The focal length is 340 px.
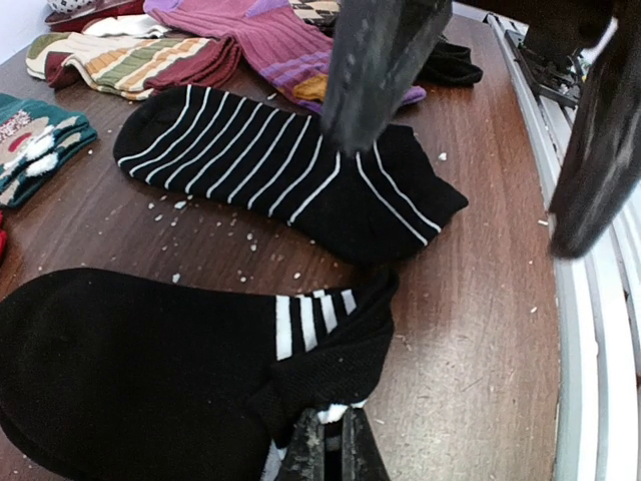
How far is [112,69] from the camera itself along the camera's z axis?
0.709 feet

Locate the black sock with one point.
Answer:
(131, 372)

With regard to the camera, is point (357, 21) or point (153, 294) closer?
point (357, 21)

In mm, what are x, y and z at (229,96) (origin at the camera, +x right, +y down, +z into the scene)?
(-62, -95, 188)

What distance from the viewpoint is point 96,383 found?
0.298 ft

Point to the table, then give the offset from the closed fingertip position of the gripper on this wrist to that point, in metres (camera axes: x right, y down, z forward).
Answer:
[481,332], offset (0.060, -0.020, 0.030)

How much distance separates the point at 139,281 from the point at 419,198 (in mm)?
125

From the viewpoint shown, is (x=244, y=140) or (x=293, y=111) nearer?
(x=244, y=140)

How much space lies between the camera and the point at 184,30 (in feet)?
0.855

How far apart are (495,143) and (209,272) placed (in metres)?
0.189

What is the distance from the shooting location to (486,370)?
0.374 ft

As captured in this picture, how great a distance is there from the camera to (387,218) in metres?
0.142

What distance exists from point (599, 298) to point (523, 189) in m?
0.076

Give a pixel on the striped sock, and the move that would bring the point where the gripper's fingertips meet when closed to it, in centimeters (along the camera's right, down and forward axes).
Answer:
(271,165), offset (-2.9, -9.3, 6.5)

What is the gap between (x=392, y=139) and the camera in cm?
17.3

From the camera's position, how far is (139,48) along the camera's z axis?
0.234 m

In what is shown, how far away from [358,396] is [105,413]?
0.084 meters

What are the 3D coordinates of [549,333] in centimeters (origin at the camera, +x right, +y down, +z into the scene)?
(9.6, 3.6, 12.3)

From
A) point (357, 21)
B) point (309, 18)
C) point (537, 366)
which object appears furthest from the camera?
point (309, 18)

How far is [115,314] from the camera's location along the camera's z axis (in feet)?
0.350
